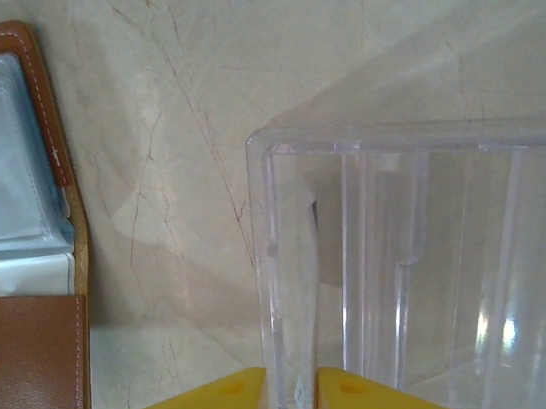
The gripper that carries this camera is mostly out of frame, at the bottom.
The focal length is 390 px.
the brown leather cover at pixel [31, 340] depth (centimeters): 16
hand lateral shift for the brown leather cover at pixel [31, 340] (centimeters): 10 left
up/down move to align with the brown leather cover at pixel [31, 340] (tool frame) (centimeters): 3 down
